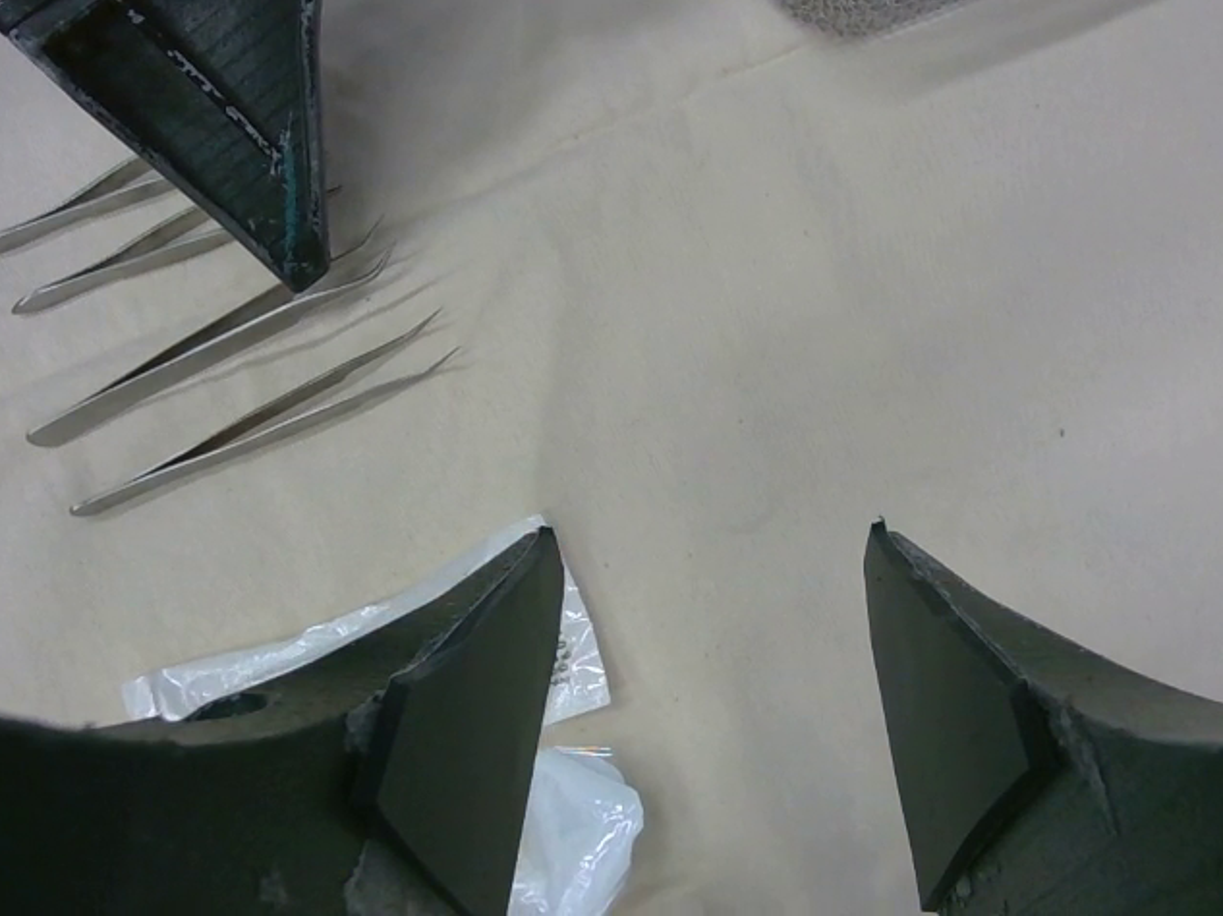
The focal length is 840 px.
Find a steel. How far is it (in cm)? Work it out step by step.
Location: (277, 308)
Edge pixels: (28, 436), (388, 253)
Apparent size = sqrt((388 - 28)^2 + (436 - 253)^2) = 404 px
True size ≈ 11.7 cm
Depth = focal length * true size / apparent size = 840 * 11.7 / 404 = 24.3 cm
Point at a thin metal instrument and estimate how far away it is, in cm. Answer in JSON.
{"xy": [255, 431], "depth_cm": 24.9}
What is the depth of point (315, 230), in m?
0.24
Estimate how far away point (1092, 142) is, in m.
0.29
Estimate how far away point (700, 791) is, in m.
0.24
